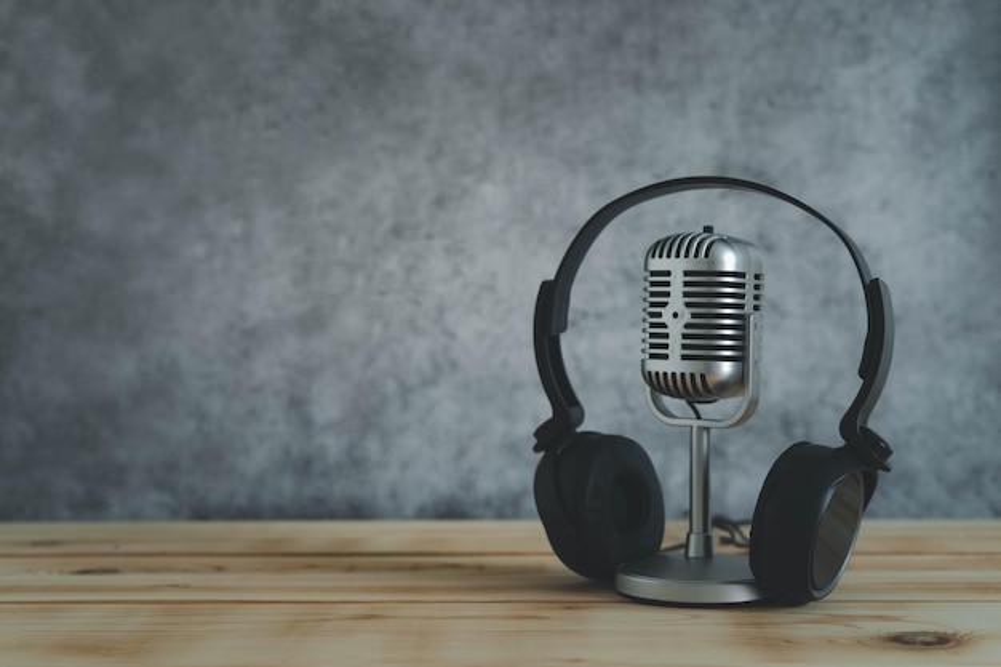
<question>distance camera the black headphone at pixel <627, 483></question>
<answer>About 89.6cm</answer>
<question>Please compute the straight-line distance between the headphone ear cup at pixel <806, 522> and the microphone grille at pixel <699, 314>.</question>
<answer>About 11.1cm</answer>
<question>Quick check: how far is the headphone headband at pixel <587, 237> from the black headphone at pixel <627, 483>?</question>
<answer>About 12.6cm</answer>
<question>Estimate, in the real 3D scene, the distance from the vintage silver microphone at pixel <693, 375> to the microphone stand at pixel <699, 539>.</question>
<answer>About 9.1cm</answer>
